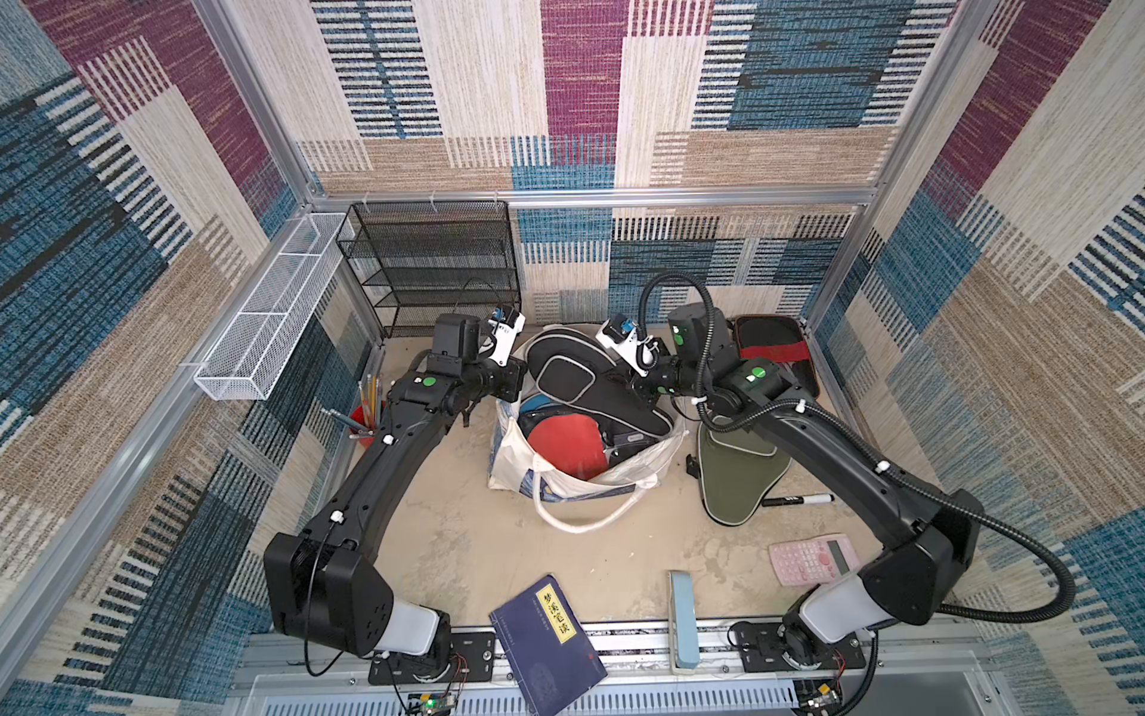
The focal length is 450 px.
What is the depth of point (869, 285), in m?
1.027
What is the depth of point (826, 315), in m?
1.203
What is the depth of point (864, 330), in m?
1.048
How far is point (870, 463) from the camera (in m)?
0.459
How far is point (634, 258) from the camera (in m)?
1.110
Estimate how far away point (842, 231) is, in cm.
106.0
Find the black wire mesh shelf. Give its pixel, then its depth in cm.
(449, 261), 111.7 cm
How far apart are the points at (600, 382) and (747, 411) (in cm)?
27.4
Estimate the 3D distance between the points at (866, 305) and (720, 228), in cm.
37.7
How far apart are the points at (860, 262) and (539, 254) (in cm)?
75.2
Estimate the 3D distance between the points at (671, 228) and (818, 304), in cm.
47.0
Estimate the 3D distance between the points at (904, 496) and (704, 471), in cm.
51.8
